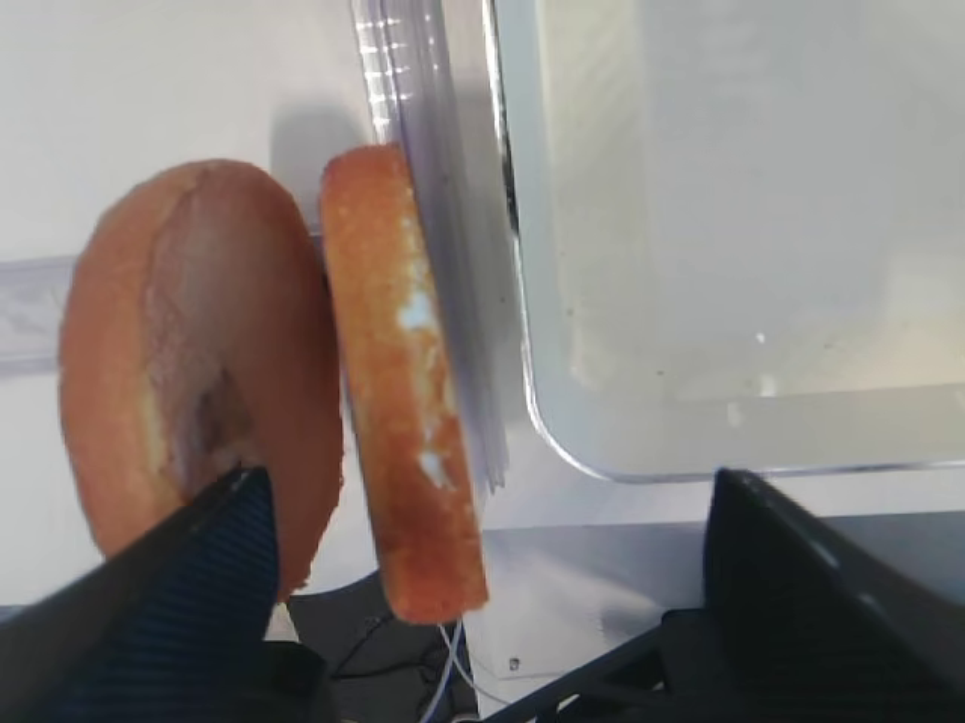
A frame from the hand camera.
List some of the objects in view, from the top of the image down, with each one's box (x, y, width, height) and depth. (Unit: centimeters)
- clear plastic strip: [353, 0, 154, 490], 18.1 cm
- metal tray: [493, 0, 472, 480], 19.1 cm
- orange rectangular block: [321, 145, 166, 479], 11.3 cm
- clear plastic strip: [0, 258, 75, 122], 21.5 cm

